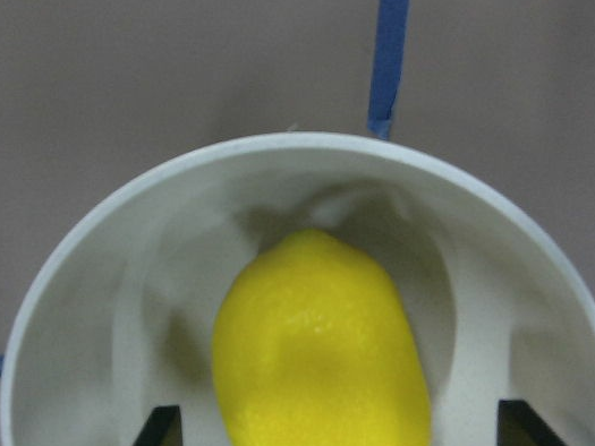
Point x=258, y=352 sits 5.6 in from the camera.
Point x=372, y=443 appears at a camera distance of 5.6 in.
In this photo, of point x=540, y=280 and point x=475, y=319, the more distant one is point x=475, y=319.
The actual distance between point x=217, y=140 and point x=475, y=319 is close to 4.4 in.
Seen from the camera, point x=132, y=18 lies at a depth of 7.2 in.
